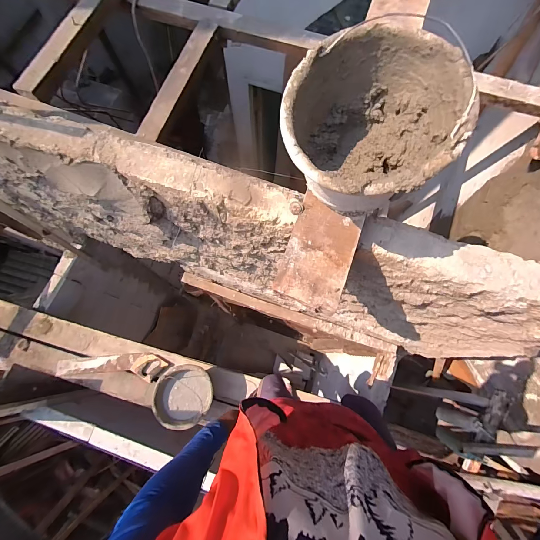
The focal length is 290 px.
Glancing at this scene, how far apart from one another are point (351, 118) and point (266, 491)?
55.0 centimetres

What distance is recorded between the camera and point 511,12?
5.267 ft

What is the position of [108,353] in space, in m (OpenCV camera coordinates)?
(-0.752, 0.388, 1.358)

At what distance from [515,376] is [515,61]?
62.28 inches

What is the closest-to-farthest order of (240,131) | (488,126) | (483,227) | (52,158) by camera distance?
1. (52,158)
2. (483,227)
3. (488,126)
4. (240,131)

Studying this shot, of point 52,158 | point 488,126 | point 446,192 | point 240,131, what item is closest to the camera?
point 52,158

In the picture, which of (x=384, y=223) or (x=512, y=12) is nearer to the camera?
(x=384, y=223)

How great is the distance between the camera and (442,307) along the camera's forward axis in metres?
0.68

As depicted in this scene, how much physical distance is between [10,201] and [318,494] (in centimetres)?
146.4

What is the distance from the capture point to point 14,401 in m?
1.27

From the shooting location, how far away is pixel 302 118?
0.45 metres

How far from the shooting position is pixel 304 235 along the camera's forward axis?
52.1cm

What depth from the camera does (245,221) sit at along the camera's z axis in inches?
25.10

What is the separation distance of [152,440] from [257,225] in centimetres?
172.2

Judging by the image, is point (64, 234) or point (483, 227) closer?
point (483, 227)

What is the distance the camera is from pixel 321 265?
0.50 m

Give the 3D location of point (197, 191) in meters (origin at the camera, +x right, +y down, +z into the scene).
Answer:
(-0.151, -0.162, 0.606)

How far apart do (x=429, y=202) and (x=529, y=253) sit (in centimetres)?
86.0

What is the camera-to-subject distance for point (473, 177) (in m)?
1.16

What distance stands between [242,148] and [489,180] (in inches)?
76.11

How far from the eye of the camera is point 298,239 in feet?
1.70

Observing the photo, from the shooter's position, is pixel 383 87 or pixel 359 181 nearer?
pixel 359 181

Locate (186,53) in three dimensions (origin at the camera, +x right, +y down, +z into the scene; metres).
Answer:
(-0.230, -0.598, 0.805)
